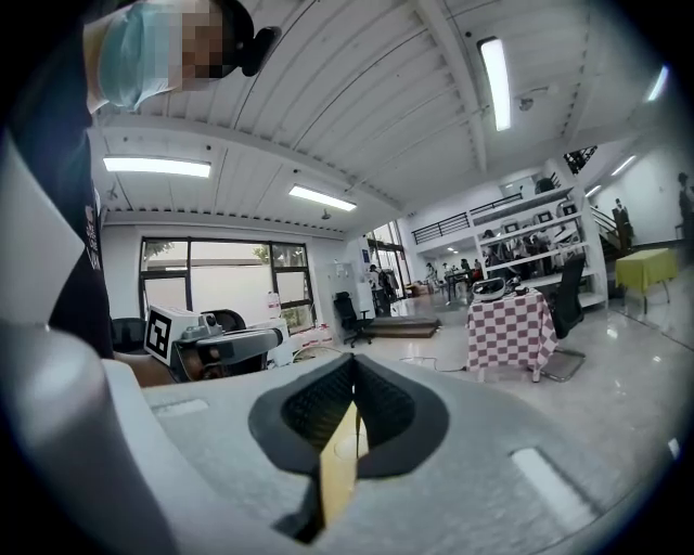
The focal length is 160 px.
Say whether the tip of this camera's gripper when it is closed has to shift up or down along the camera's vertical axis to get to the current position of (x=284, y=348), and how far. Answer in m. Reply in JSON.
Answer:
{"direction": "down", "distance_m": 1.369}

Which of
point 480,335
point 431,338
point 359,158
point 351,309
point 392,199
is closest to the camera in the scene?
point 480,335

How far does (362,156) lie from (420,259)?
4.363 metres

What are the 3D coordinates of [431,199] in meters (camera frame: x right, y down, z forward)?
(1.765, -1.595, 3.239)

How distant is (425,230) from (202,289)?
271.52 inches

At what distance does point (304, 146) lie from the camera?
68.72 inches

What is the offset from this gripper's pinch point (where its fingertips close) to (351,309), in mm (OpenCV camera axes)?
(38, 889, 4009)

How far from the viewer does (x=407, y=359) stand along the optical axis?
2160mm

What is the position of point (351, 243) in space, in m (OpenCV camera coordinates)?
(0.038, -0.913, 5.084)

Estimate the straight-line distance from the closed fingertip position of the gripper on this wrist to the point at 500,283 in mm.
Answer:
1681

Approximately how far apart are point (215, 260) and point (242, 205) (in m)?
1.338

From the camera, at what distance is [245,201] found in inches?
99.04

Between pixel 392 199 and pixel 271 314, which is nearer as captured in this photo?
pixel 271 314

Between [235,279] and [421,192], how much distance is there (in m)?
4.496

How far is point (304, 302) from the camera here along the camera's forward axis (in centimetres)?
411.1

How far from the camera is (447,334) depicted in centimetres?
260.7

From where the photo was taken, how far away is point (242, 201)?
2485mm

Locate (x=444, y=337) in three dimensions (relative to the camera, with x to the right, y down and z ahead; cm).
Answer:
(161.6, 113.1, 251.9)

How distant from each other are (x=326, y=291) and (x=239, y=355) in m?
3.859

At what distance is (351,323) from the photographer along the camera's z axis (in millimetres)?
3832

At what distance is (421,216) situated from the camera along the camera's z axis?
5.879 metres

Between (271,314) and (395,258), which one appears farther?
(395,258)

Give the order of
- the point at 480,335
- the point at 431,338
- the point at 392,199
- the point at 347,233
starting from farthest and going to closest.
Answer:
the point at 347,233 → the point at 392,199 → the point at 431,338 → the point at 480,335

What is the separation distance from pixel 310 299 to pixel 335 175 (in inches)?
120.91

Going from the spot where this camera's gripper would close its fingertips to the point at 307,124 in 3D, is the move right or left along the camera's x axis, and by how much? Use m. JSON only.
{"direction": "left", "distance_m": 0.479}

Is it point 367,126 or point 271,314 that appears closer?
point 367,126

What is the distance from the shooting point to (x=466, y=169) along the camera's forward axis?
8.351ft
